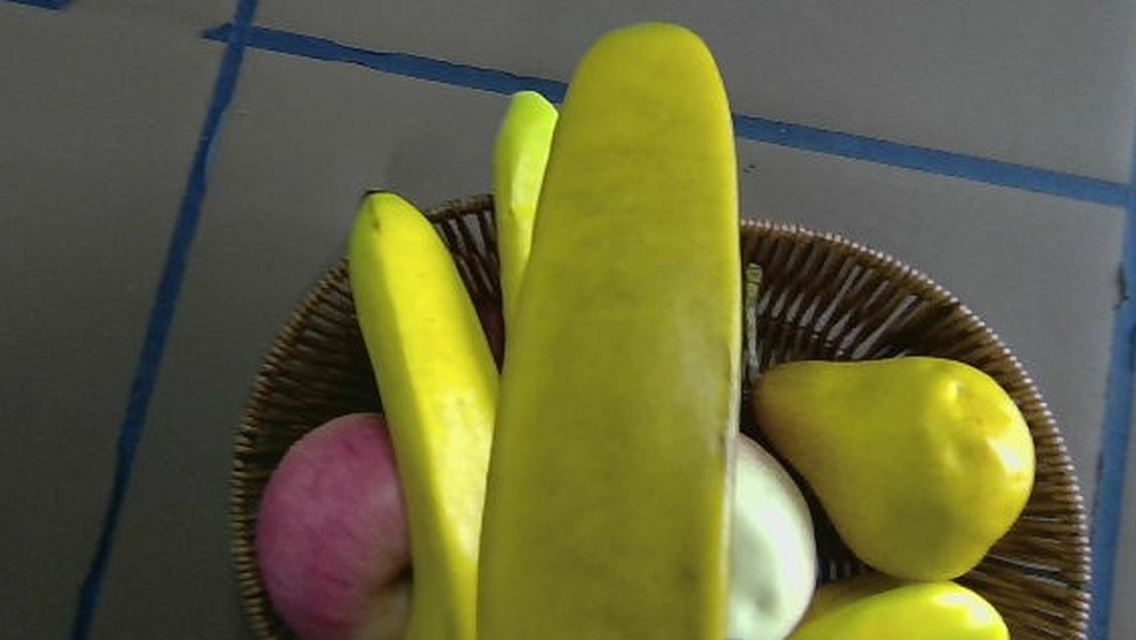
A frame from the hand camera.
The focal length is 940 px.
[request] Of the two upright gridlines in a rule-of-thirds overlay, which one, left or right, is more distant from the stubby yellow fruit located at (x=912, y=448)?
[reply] left
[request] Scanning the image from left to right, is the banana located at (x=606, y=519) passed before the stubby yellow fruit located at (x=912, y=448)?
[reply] yes
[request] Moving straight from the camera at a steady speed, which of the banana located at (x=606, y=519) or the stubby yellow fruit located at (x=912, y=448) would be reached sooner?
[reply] the banana
